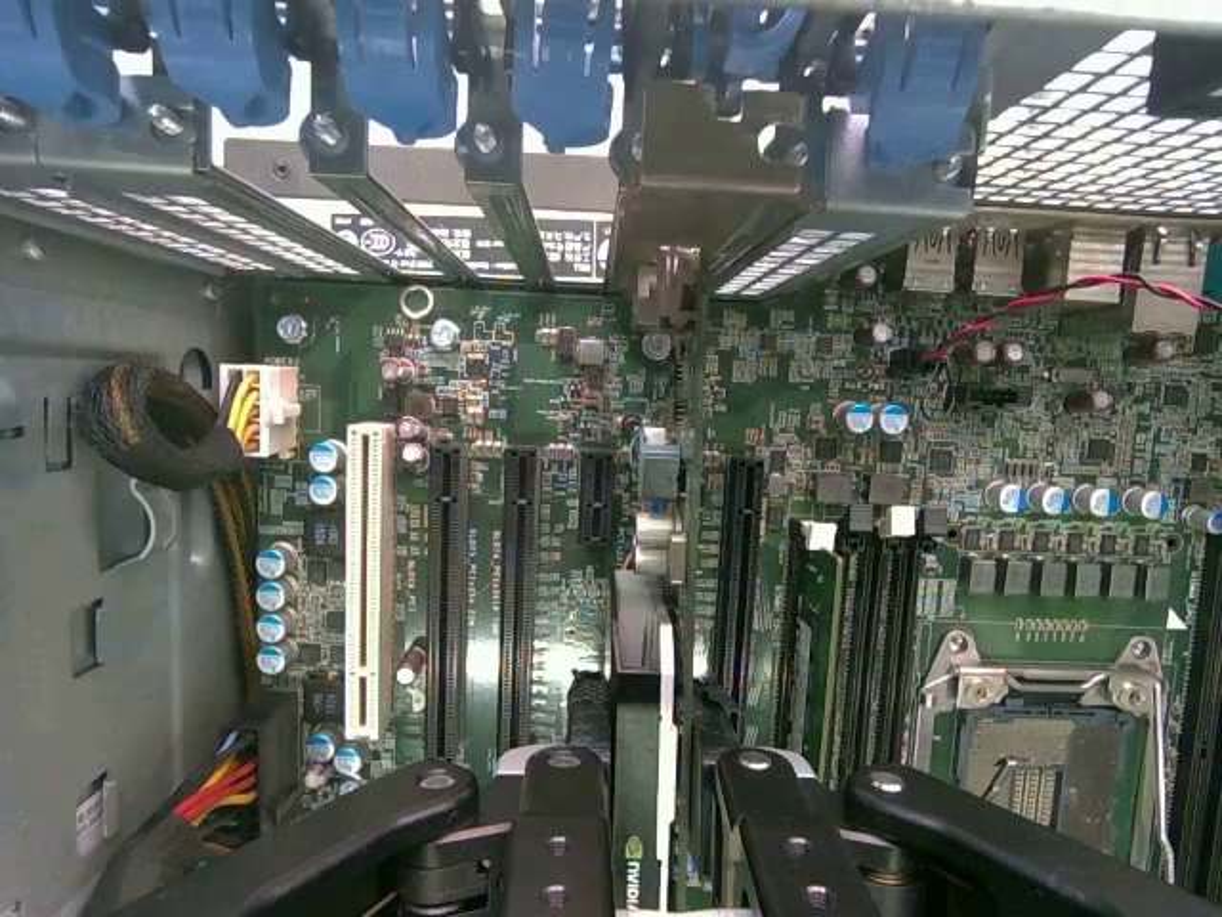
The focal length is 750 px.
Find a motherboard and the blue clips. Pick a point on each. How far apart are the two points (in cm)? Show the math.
Motherboard: at (917, 478), depth ≈ 21.4 cm
Blue clips: at (562, 58), depth ≈ 8.3 cm
Offset in the image plane ≈ 10.5 cm
Depth offset = 21.4 - 8.3 = 13.1 cm
Total distance = sqrt(offset in the image plane^2 + depth offset^2) = sqrt(10.5^2 + 13.1^2) = 16.8 cm
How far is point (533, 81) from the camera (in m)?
0.085
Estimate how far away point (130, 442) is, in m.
0.145
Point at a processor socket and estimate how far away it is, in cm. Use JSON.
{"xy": [1043, 736], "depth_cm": 22.2}
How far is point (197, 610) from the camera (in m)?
0.195
